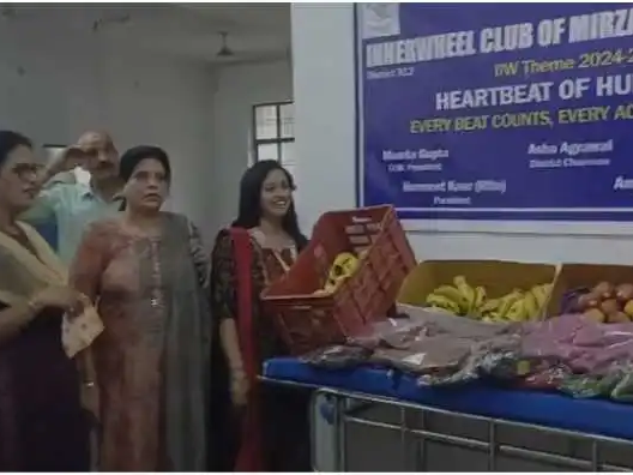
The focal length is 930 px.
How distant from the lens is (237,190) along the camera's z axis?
2017 millimetres

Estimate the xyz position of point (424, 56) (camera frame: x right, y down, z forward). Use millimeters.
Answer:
(233, -387, 2000)

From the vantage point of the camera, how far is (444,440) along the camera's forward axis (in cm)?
209

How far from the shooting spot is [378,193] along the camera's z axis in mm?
2083

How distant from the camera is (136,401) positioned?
6.67 ft

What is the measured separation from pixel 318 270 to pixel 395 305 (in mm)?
185

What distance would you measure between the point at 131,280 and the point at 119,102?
0.37 m

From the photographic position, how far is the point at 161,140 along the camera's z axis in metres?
1.99

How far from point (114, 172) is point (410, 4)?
0.73 m

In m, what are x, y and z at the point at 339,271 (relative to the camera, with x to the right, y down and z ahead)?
(0.05, 0.07, 2.04)

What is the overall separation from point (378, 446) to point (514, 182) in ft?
2.25

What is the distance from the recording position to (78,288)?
1977 millimetres

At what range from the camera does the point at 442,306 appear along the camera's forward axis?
2.02 m

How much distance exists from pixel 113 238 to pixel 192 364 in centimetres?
33

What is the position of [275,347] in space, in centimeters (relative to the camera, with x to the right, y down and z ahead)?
(-9, 24, 204)

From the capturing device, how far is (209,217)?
6.66 ft

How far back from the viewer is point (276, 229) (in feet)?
6.78

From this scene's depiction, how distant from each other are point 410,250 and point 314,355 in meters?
0.34
